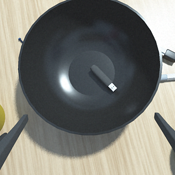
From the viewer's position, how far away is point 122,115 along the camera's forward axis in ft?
0.84

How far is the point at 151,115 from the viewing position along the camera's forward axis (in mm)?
292

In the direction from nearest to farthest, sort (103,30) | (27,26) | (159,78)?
(159,78), (103,30), (27,26)

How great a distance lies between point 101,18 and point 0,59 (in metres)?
0.19

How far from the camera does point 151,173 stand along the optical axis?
278 mm

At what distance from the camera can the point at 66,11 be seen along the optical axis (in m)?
0.28

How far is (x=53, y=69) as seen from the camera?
30.4 cm

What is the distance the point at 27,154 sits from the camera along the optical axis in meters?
0.30

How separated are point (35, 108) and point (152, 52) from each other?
0.18 m

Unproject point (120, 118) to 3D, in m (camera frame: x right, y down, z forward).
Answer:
(0.046, 0.043, 0.254)

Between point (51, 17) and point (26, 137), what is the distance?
19.6 cm

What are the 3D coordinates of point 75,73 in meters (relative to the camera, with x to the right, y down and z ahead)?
(-0.019, -0.023, 0.309)

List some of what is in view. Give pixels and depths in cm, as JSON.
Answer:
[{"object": "bowl", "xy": [71, 58], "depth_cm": 31.3}, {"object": "bolt", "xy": [20, 40], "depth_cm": 32.8}, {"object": "plug", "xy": [102, 77], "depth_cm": 29.0}]

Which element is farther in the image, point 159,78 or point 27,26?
point 27,26

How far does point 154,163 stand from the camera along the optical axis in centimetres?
28.0

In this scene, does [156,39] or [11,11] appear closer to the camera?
[156,39]

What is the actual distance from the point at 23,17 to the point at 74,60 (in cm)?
12.9

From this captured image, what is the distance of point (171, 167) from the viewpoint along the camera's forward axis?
0.28 m
